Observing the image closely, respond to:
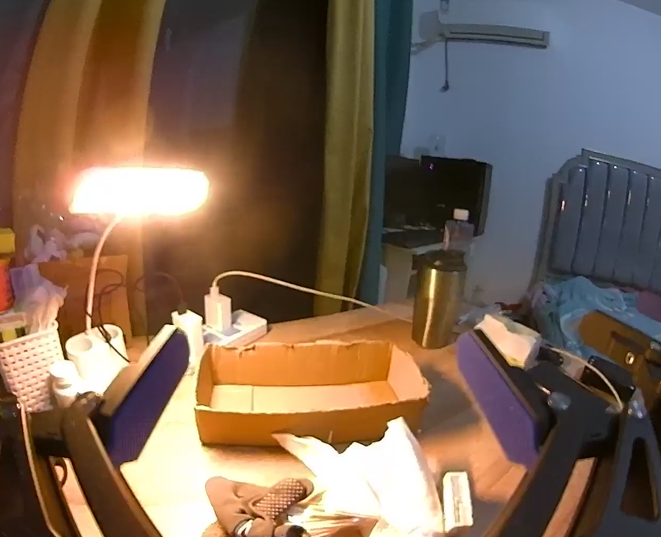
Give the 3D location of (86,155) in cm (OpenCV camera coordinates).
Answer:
(-43.2, -19.0, 42.6)

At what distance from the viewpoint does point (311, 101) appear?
3.319 ft

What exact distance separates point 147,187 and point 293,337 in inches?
15.50

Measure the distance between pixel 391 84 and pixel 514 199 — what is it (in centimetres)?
110.3

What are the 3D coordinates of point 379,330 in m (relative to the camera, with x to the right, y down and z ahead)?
(0.095, 0.122, 0.620)

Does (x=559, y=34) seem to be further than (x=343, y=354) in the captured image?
Yes

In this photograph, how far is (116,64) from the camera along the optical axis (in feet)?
1.281

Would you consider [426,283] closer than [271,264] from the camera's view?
Yes

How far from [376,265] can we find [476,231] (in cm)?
84.6

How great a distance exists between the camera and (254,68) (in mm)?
914

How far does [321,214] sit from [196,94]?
576mm

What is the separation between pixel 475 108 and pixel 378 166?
126.8cm

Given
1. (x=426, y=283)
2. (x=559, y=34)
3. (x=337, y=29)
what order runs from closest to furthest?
(x=426, y=283), (x=337, y=29), (x=559, y=34)

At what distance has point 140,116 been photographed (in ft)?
1.427

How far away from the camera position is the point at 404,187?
1760 millimetres

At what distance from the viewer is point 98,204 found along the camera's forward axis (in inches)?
8.09

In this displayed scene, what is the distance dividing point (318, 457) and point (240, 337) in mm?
279

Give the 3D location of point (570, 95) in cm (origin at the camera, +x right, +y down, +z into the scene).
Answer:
(162.7, -110.0, 146.8)

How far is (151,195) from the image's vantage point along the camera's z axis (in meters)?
0.256

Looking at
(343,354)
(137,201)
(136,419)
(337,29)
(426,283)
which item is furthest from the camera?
(337,29)

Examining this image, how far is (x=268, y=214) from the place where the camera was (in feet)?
3.260

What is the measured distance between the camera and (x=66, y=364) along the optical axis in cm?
26.8
